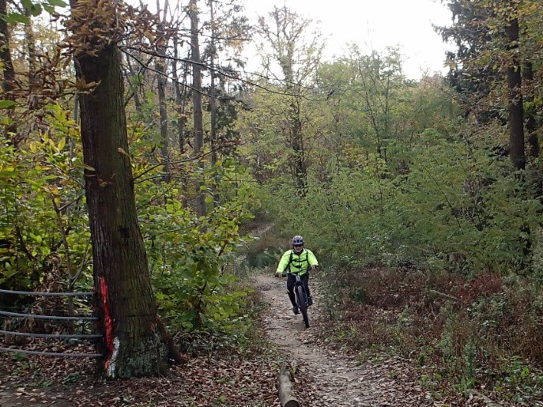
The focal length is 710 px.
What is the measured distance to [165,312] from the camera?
10.9 m

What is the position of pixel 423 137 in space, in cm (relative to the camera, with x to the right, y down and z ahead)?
(417, -178, 1915)

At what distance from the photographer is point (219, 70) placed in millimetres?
8862

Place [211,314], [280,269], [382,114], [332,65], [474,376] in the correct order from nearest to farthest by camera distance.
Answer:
[474,376] < [211,314] < [280,269] < [382,114] < [332,65]

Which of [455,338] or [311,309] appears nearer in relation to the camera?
[455,338]

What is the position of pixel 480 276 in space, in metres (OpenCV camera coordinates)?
(4.21, 1.47, 13.92)

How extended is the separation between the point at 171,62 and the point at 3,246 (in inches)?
176

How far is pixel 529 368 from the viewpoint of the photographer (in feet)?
28.4

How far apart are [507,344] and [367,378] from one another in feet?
6.90

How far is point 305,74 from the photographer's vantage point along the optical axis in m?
31.7

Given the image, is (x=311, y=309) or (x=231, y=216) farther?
(x=311, y=309)

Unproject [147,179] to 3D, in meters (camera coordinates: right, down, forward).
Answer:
(-1.74, -0.34, 10.66)

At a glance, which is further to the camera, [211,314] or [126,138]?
[211,314]

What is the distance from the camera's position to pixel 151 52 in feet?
29.3

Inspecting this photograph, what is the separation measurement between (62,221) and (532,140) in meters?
15.4

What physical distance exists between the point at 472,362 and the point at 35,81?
6.39 meters

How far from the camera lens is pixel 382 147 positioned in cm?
2413

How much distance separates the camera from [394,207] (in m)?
18.0

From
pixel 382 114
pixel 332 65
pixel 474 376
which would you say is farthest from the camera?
pixel 332 65

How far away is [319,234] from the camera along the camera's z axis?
20163 millimetres

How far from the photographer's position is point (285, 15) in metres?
32.1

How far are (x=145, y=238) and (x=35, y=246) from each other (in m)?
1.80

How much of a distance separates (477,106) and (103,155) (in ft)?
48.9
